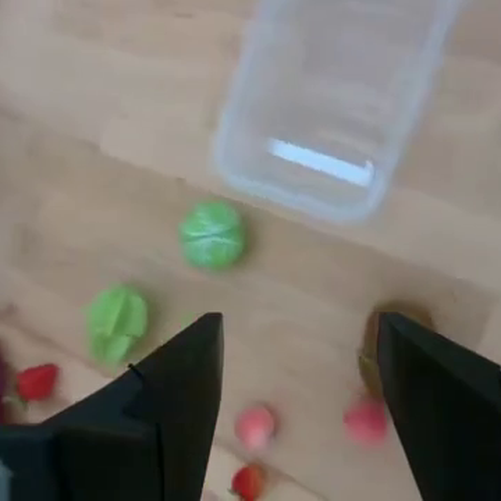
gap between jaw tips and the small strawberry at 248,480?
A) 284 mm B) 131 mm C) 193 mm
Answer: A)
